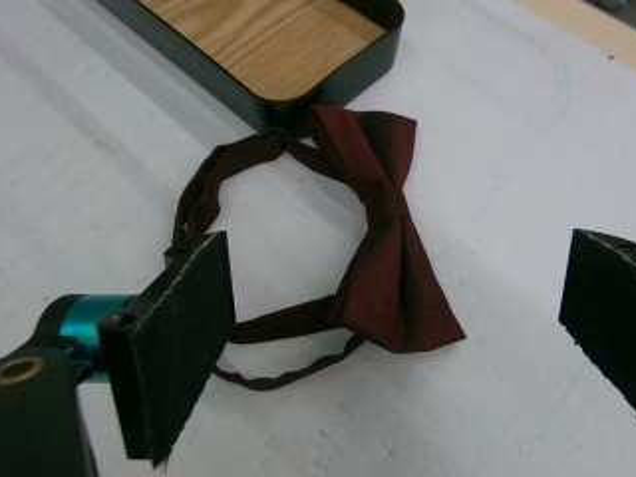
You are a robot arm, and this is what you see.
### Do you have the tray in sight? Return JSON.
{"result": true}

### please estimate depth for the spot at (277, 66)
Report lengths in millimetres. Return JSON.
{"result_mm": 231}

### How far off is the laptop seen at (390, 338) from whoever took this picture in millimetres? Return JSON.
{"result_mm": null}

